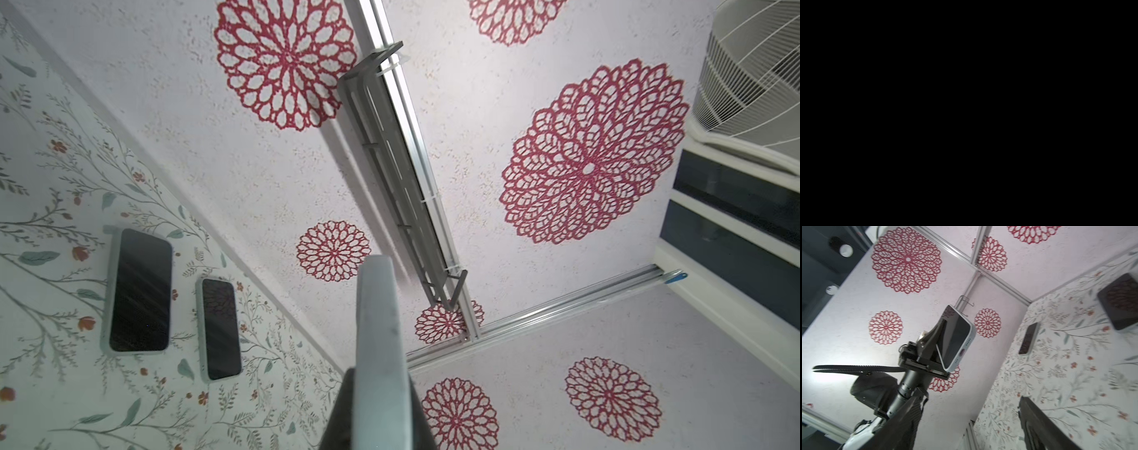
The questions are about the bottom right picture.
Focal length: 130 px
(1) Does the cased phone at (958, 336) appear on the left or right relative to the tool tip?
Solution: left
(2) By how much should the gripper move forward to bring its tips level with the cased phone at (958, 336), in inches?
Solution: ~4.3 inches
